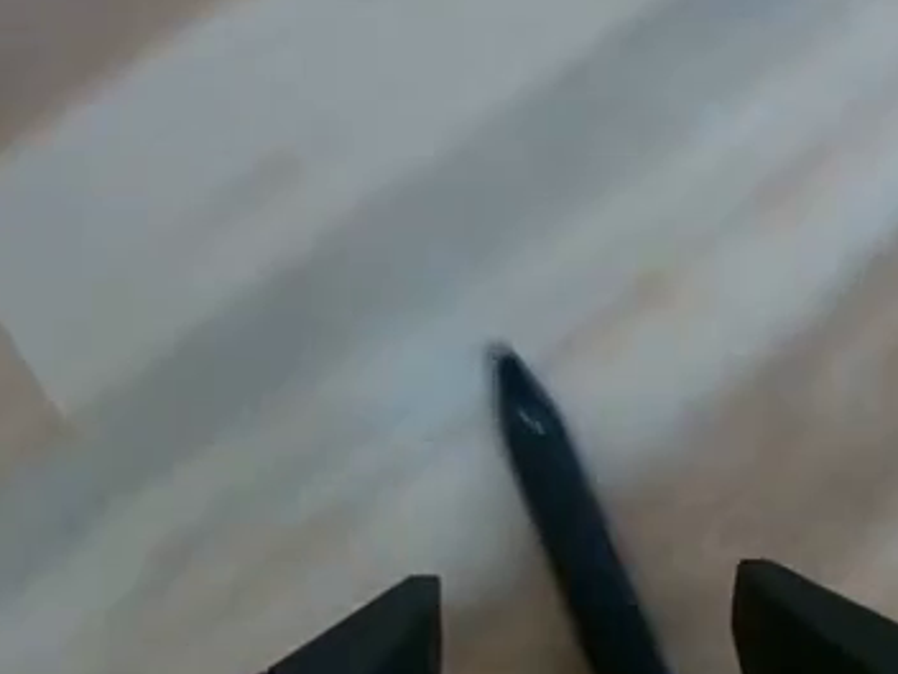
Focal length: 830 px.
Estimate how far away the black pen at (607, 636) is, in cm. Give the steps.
Physical size ≈ 1.0 cm
Endpoints: (581, 647), (647, 620)
Size in the image = √((647 - 581)² + (647 - 620)²) = 71 px
Depth = focal length · physical size / size in the image = 830 · 1.0 / 71 = 11.7 cm
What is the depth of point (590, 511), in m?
0.123
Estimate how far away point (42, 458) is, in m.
0.125
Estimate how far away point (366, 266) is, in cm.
13.0
